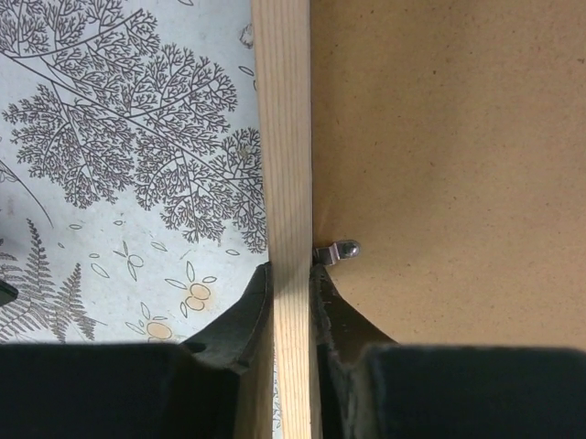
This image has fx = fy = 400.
(1) the depth at point (382, 116) in metres? Reply in plain English.
Solution: Its depth is about 0.127m.
(2) what depth is point (332, 272) at
Answer in metres. Reply in plain English.
Solution: About 0.154m from the camera.
(3) Distance from camera to point (284, 262): does it exceed 0.08m?
Solution: yes
(4) For the log: distance between point (332, 272) and point (284, 262) in metres? Reply in plain English.
Solution: Best guess: 0.022m.
(5) point (195, 60) vs point (207, 223), which is further away
Reply in plain English.
Solution: Point (207, 223) sits farther back.
(6) Judging from the image, how far is point (195, 60) from point (36, 30) in metres? Reply in plain English.
Solution: The distance is about 0.057m.
